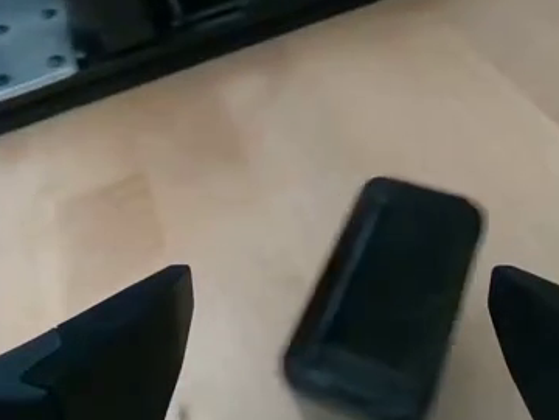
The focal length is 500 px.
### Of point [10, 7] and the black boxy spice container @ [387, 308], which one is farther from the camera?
Point [10, 7]

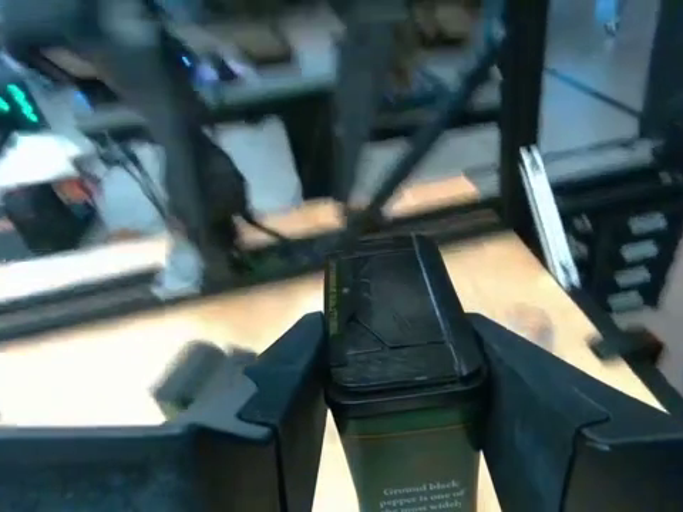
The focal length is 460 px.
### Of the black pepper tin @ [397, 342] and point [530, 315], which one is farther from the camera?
Point [530, 315]

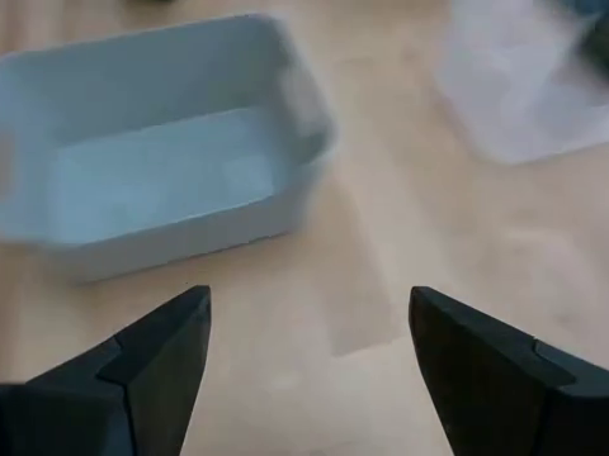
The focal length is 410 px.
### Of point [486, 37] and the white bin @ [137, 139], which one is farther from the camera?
Point [486, 37]

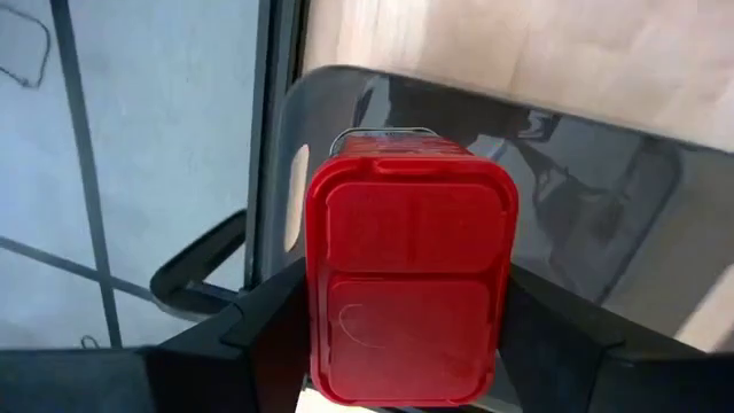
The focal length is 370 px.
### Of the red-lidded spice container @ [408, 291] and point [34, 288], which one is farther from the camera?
Point [34, 288]

